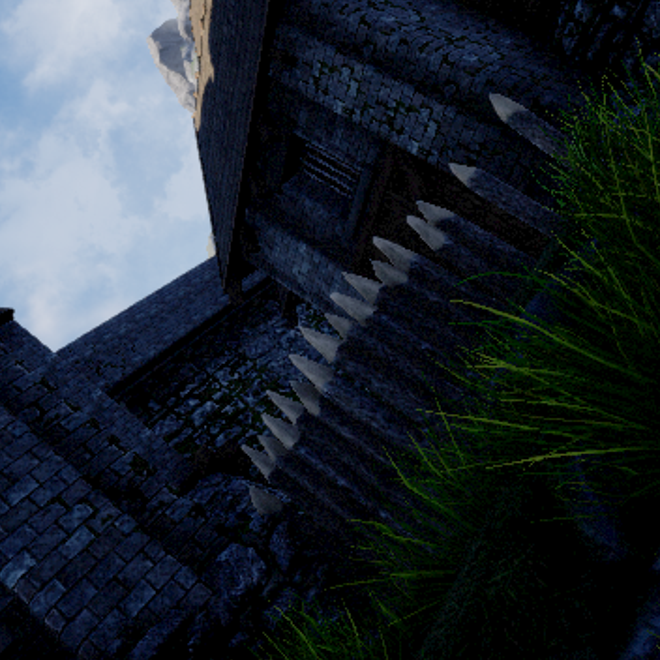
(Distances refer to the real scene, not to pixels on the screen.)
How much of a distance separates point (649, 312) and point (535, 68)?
814 cm

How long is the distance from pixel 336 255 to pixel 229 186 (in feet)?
8.82

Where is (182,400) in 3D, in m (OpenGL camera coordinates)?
(-5.22, -2.40, -22.04)

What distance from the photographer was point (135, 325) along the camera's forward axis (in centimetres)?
2321

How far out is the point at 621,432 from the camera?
2190 millimetres

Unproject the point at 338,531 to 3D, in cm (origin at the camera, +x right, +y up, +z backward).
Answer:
(9, -191, -601)

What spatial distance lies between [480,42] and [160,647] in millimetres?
9111

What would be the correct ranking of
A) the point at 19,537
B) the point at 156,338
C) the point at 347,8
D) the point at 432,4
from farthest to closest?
1. the point at 156,338
2. the point at 432,4
3. the point at 347,8
4. the point at 19,537

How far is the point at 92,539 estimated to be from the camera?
5.61m

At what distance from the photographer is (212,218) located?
13689 mm

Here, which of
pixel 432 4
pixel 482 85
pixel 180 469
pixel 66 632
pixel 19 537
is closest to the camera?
pixel 66 632

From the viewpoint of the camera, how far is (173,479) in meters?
12.7

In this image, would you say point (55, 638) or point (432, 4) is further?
point (432, 4)

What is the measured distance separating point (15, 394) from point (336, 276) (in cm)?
641

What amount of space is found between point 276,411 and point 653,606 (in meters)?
20.9

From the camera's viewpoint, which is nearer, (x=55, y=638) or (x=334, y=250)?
(x=55, y=638)

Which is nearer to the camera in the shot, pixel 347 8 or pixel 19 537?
pixel 19 537

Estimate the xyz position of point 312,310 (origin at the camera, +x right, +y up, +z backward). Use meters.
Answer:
(-0.75, 0.98, -26.62)

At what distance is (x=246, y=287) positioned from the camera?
85.1 ft

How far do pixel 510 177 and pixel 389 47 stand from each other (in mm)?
2744

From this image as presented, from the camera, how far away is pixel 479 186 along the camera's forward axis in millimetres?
6280

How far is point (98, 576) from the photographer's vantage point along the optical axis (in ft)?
17.8

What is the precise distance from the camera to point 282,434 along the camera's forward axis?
6.06m
